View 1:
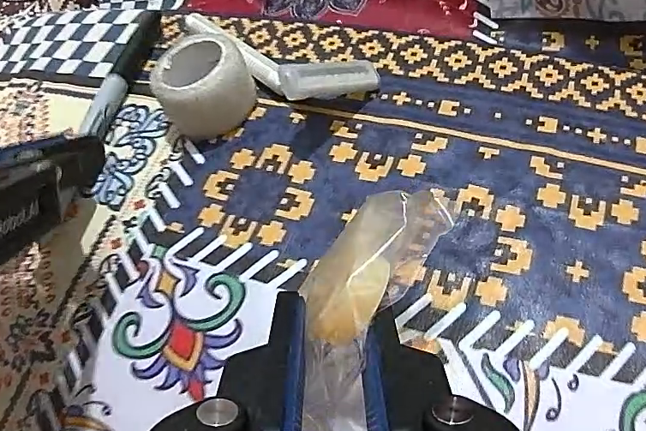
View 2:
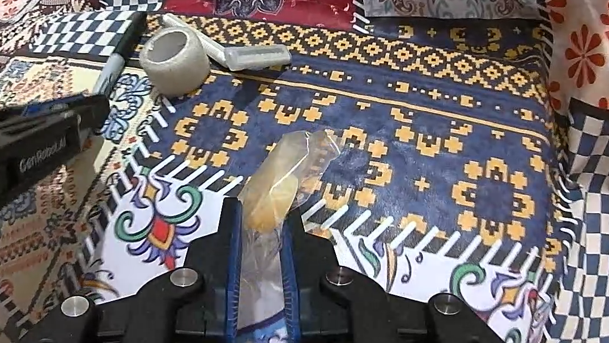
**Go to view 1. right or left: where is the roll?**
left

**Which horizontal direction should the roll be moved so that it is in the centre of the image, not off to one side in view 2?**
right

